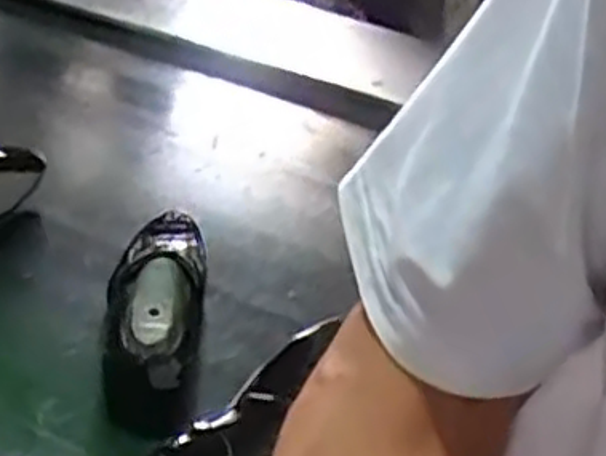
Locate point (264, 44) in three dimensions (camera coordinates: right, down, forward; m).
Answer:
(-0.059, -0.275, 1.505)

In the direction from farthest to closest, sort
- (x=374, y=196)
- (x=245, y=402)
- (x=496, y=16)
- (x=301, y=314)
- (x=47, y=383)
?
(x=301, y=314) > (x=47, y=383) > (x=245, y=402) > (x=374, y=196) > (x=496, y=16)

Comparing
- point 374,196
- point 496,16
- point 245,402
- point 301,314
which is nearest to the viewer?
point 496,16

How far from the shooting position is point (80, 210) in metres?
1.125

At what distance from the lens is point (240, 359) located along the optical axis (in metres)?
0.903

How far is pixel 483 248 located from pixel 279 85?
0.961 meters

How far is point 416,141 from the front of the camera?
15.72 inches

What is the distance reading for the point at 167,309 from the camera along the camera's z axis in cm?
82.9

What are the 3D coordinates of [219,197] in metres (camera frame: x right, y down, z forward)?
(-0.100, -0.036, 1.171)

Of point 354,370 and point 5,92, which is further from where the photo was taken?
point 5,92

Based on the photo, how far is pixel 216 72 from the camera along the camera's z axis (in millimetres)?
1376

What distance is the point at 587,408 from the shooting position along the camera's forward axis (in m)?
0.423

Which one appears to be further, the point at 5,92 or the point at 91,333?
the point at 5,92

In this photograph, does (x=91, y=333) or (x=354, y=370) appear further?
(x=91, y=333)

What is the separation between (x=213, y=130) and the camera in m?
1.346

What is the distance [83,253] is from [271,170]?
27.5 centimetres

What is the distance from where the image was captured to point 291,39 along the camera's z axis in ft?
4.962

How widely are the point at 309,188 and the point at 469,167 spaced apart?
2.661 feet

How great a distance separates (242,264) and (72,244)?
190 mm

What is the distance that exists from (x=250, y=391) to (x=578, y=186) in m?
0.505

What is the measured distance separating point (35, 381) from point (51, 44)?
716 millimetres

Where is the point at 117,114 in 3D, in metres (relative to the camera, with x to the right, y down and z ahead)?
(-0.268, -0.163, 1.416)

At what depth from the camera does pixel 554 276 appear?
34.5 centimetres
